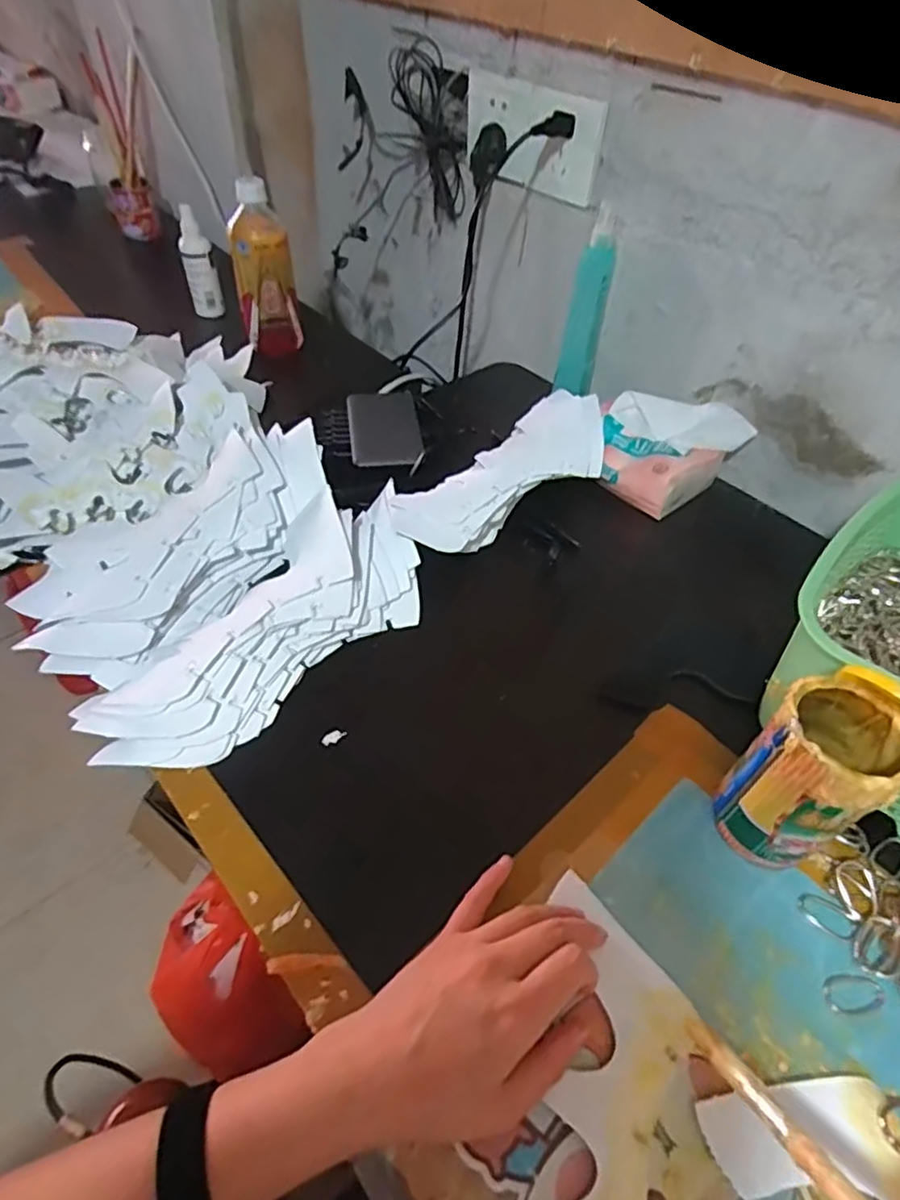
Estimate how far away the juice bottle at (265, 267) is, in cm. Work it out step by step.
Edges: (247, 177), (277, 358)
Actual size ≈ 21.9 cm
Size in pixels = √((277 - 247)² + (358 - 177)²) = 183 px
Focal length ≈ 640 px
Depth = focal length × actual size / size in pixels = 640 × 21.9 / 183 = 76.6 cm
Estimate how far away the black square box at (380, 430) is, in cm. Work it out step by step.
Edges: (348, 430), (420, 430)
Actual size ≈ 7.5 cm
Size in pixels = 420 - 348 = 72 px
Depth = focal length × actual size / size in pixels = 640 × 7.5 / 72 = 66.7 cm
